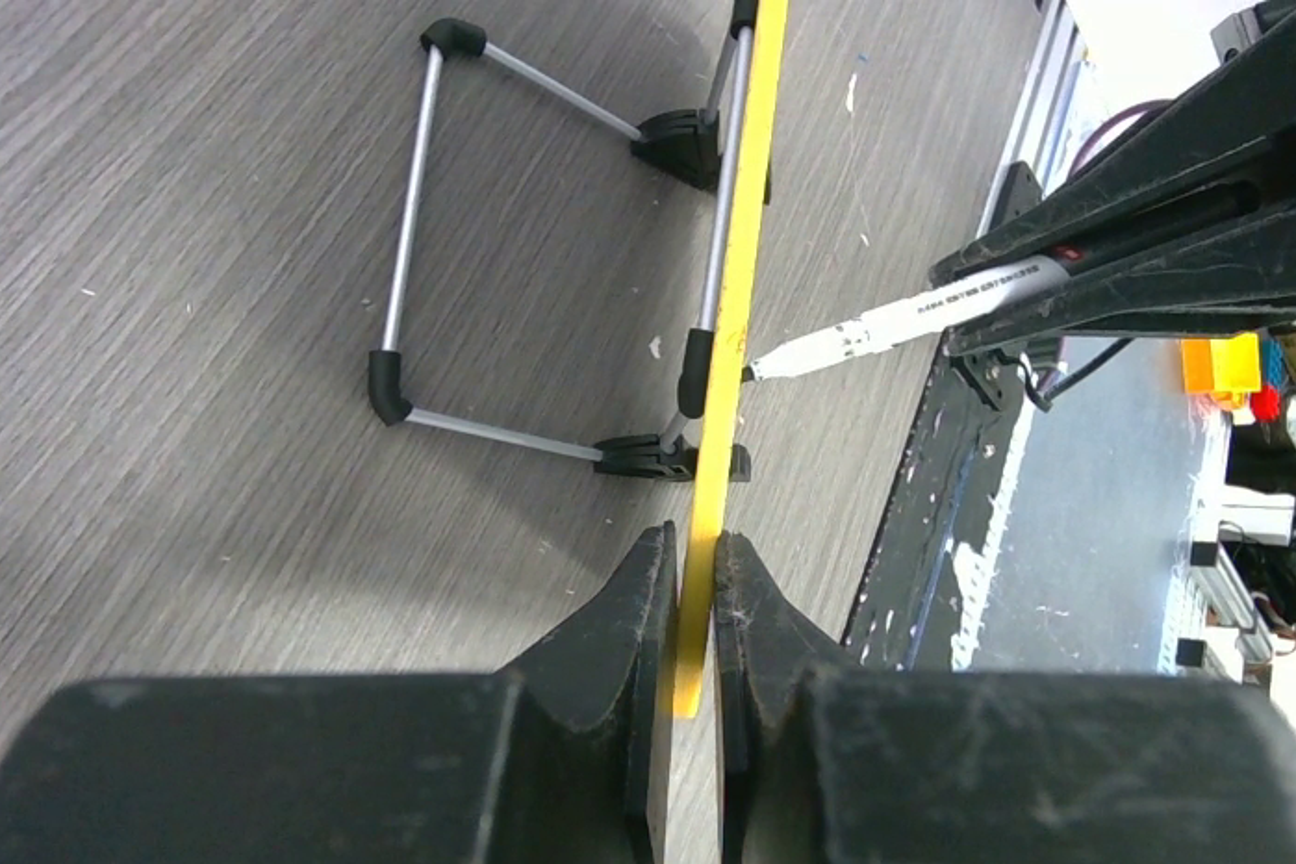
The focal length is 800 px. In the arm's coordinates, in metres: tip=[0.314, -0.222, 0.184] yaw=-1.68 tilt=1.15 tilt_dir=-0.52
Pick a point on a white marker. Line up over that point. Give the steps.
White marker: pixel (961, 301)
Where the gripper would land: (367, 547)
Error right in the image ≈ 0.066 m
Error up in the image ≈ 0.056 m
Image right, in the arm's axes = (cos(yaw), sin(yaw)) = (cos(-1.68), sin(-1.68)) = (-0.109, -0.994)
Image up, in the arm's axes = (-sin(yaw), cos(yaw)) = (0.994, -0.109)
Move = error right × image right + error up × image up = 0.066 × (-0.109, -0.994) + 0.056 × (0.994, -0.109) = (0.048, -0.072) m
Target = tip + move = (0.314, -0.222) + (0.048, -0.072) = (0.362, -0.294) m
Distance to move = √(0.048² + (-0.072)²) = 0.087 m
Lined up already (within 0.02 m)? 0.087 ≥ 0.02, so no
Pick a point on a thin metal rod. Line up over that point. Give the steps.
Thin metal rod: pixel (497, 54)
Where the gripper would land: (367, 547)
Error right in the image ≈ 0.038 m
Error up in the image ≈ 0.194 m
Image right, in the arm's axes = (cos(yaw), sin(yaw)) = (cos(-1.68), sin(-1.68)) = (-0.109, -0.994)
Image up, in the arm's axes = (-sin(yaw), cos(yaw)) = (0.994, -0.109)
Move = error right × image right + error up × image up = 0.038 × (-0.109, -0.994) + 0.194 × (0.994, -0.109) = (0.189, -0.059) m
Target = tip + move = (0.314, -0.222) + (0.189, -0.059) = (0.503, -0.281) m
Distance to move = √(0.189² + (-0.059)²) = 0.198 m
Lined up already (within 0.02 m)? 0.198 ≥ 0.02, so no
